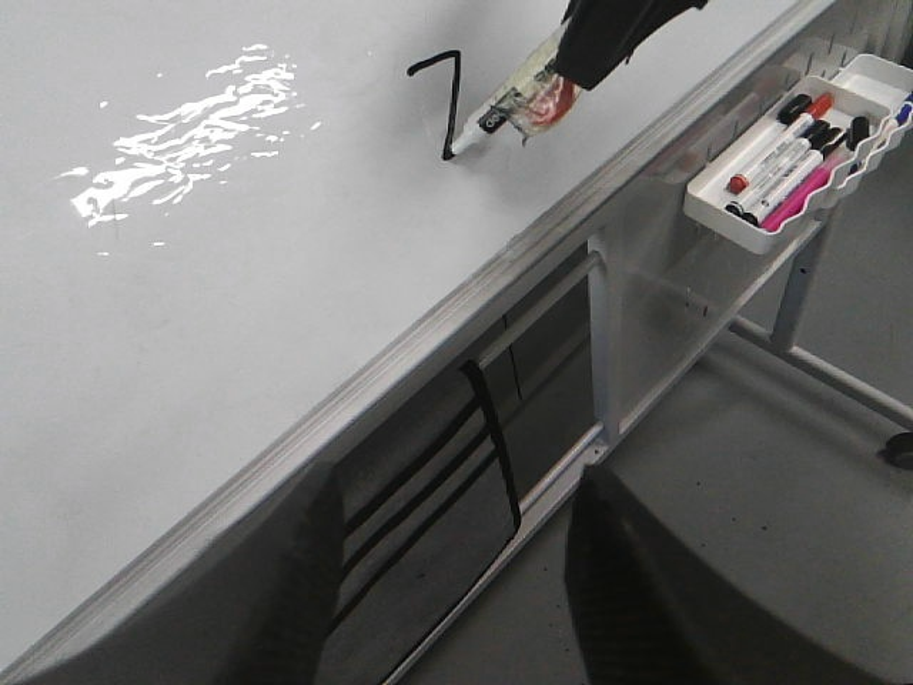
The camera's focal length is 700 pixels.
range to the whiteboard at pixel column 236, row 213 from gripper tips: 242 millimeters
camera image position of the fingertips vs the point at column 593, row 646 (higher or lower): higher
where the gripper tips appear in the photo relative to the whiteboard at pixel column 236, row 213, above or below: below
